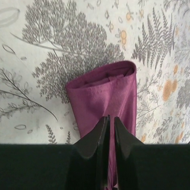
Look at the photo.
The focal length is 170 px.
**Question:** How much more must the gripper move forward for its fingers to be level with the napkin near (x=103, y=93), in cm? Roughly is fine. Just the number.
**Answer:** 2

